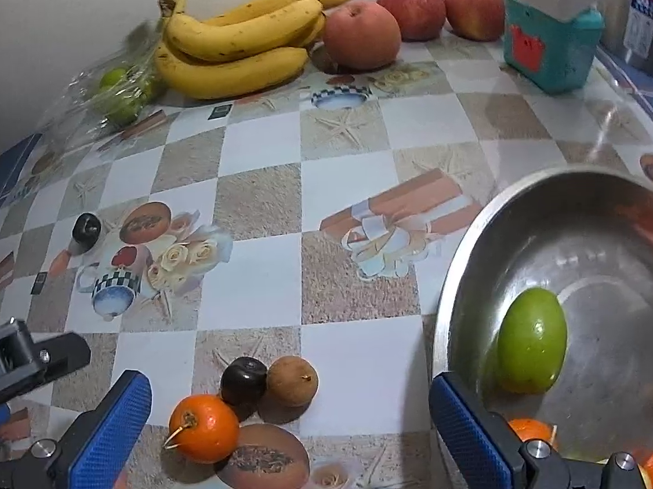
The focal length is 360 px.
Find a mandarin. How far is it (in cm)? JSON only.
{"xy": [203, 428], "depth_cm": 15.6}
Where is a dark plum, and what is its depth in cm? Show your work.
Pixel: (244, 383)
Edge pixels: (221, 381), (266, 381)
Span in the image = 266 − 221 = 45 px
Physical span ≈ 2.3 cm
Distance from the camera = focal length × physical span ÷ span in the image = 360 × 2.3 ÷ 45 = 18.4 cm
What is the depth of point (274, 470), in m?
0.17
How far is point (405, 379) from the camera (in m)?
0.17
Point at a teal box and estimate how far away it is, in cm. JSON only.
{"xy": [550, 46], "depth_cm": 18.5}
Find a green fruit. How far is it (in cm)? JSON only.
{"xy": [533, 341], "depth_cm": 12.9}
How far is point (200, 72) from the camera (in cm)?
30.9
